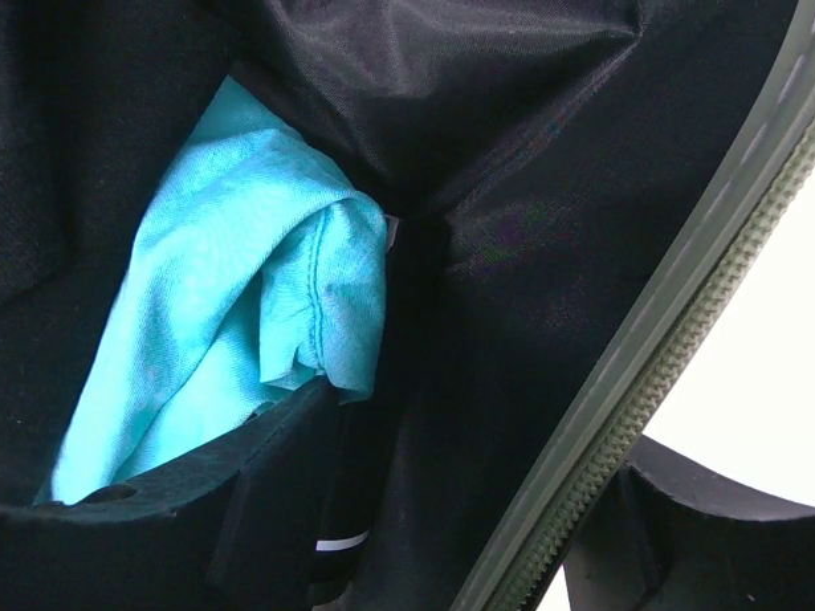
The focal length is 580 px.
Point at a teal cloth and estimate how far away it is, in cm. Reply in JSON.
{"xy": [221, 306], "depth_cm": 13.0}
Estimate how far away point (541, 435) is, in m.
0.098
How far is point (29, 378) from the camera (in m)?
0.131
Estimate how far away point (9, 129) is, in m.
0.115
